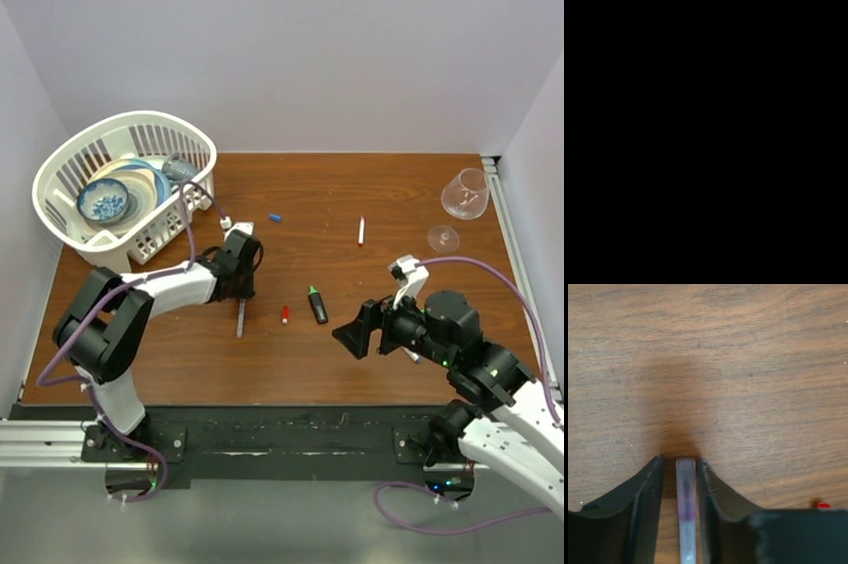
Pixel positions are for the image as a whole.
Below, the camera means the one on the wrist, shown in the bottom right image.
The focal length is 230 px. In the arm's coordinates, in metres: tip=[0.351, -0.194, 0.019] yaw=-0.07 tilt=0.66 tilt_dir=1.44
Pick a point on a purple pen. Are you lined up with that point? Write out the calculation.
Purple pen: at (686, 514)
Spot straight below the gripper: (679, 463)
Gap right in the image: about 0.004 m
Gap up in the image: about -0.033 m
Image right, in the arm's axes = (cos(yaw), sin(yaw)) = (cos(-0.07), sin(-0.07)) = (0.998, -0.070)
Image up, in the arm's axes = (-sin(yaw), cos(yaw)) = (0.070, 0.998)
Move = gap right * image right + gap up * image up = 0.004 * (0.998, -0.070) + (-0.033) * (0.070, 0.998) = (0.002, -0.033) m
New position = tip + move = (0.351, -0.194) + (0.002, -0.033) = (0.353, -0.227) m
Distance to move = sqrt(0.002^2 + (-0.033)^2) = 0.033 m
Lined up (within 0.02 m)? 0.033 >= 0.02, so no
